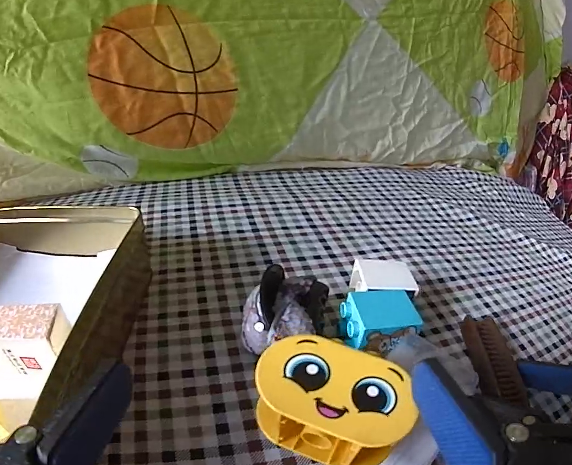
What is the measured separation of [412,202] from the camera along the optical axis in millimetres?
390

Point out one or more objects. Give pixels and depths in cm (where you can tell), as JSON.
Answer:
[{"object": "gold tin", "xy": [88, 286]}, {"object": "patterned box", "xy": [5, 336], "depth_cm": 11.7}, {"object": "comb", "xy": [496, 369], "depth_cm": 16.3}, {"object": "yellow smiley block", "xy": [336, 402], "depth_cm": 10.0}]

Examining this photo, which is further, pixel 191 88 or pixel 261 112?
pixel 261 112

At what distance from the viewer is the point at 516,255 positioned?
0.31 m

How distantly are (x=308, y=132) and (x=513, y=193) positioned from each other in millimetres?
350

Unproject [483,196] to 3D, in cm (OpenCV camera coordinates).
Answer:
(29.0, -5.9, 43.5)

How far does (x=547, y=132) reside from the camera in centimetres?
57.7

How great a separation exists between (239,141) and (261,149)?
31 millimetres

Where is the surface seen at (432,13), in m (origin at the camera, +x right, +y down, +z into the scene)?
(0.205, -0.309, 0.366)

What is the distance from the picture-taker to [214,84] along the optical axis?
0.32m

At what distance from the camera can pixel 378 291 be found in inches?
7.73

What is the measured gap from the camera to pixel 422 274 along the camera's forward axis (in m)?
0.27

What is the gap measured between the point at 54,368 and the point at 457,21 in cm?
58.2

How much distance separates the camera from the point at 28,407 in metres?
0.12

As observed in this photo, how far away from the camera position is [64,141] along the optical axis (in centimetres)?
29.2

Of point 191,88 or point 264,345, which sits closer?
point 264,345

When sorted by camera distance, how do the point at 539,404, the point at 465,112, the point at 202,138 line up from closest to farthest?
the point at 539,404 < the point at 202,138 < the point at 465,112
